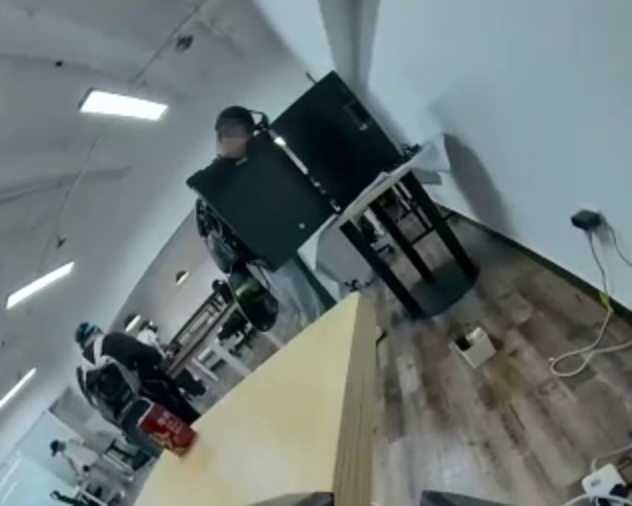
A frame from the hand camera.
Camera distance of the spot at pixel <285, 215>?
1244 millimeters
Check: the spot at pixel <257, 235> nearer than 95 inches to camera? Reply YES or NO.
YES
